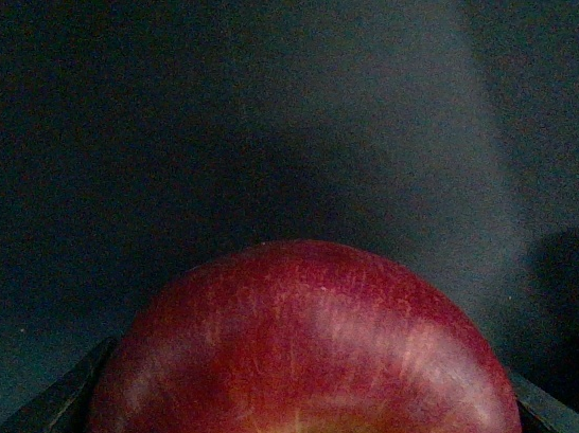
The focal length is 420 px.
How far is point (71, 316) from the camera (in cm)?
12.5
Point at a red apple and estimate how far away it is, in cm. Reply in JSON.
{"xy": [305, 339], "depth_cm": 6.3}
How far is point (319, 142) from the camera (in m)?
0.121
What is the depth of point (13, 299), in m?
0.126
